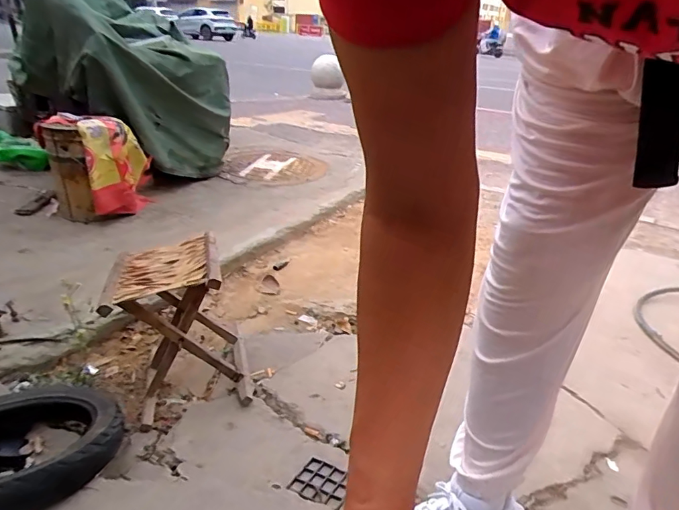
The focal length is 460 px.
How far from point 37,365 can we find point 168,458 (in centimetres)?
43.1

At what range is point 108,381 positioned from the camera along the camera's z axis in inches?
41.38

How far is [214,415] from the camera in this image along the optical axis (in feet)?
3.02

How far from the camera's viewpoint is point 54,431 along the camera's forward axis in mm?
872

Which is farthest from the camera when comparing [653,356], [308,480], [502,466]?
[653,356]

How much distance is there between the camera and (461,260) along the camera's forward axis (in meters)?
0.35

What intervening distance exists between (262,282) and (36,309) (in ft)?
2.13

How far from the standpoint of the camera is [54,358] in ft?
3.44

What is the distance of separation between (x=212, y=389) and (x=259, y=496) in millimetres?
360

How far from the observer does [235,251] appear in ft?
5.28

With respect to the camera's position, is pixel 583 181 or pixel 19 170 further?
pixel 19 170

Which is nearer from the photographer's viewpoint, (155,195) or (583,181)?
(583,181)

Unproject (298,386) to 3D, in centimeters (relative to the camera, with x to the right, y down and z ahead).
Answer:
(-9.4, 30.2, 105.0)

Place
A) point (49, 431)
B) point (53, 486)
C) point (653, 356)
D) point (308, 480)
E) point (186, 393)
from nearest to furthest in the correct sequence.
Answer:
point (53, 486) → point (308, 480) → point (49, 431) → point (186, 393) → point (653, 356)

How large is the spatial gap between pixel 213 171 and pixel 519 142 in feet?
6.45

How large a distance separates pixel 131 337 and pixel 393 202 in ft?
3.51

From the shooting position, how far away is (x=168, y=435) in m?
0.90

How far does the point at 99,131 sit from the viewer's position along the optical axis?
5.263 ft

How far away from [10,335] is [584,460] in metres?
1.25

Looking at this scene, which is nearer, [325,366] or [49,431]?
[49,431]

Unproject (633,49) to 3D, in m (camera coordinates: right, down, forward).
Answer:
(0.158, -0.110, 0.245)

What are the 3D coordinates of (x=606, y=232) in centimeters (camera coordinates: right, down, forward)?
(27.8, -2.3, 47.5)

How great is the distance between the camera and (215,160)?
2334mm
